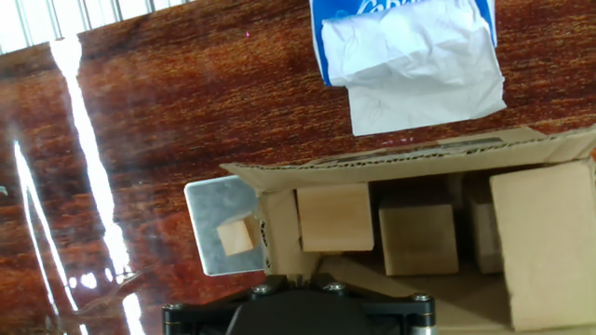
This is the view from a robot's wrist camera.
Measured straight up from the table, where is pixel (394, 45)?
Relative to the table, the height of pixel (394, 45) is 2.1 in.
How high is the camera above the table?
The camera is 16.5 in above the table.
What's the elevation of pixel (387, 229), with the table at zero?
Pixel (387, 229) is 2.5 in above the table.
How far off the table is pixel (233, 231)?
Relative to the table, the height of pixel (233, 231) is 1.9 in.
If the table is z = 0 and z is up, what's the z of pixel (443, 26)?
Relative to the table, the height of pixel (443, 26) is 2.1 in.
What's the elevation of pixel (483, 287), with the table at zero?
Measured up from the table, pixel (483, 287) is at 3.4 in.
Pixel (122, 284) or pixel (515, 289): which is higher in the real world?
Of pixel (122, 284) and pixel (515, 289), pixel (515, 289) is higher.
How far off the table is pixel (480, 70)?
Measured up from the table, pixel (480, 70) is at 1.3 in.
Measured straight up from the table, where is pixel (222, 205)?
Relative to the table, the height of pixel (222, 205) is 0.7 in.
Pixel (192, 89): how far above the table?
Measured up from the table, pixel (192, 89) is at 0.0 in.
